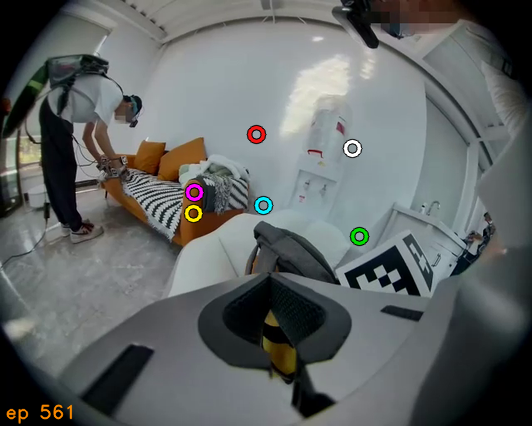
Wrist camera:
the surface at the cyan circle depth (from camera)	1.132 m
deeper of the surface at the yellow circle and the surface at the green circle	The surface at the green circle
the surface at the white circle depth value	0.874 m
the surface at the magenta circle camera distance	0.488 m
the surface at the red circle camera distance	0.987 m
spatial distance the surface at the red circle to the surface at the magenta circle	0.809 m
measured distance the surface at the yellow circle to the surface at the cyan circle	0.692 m
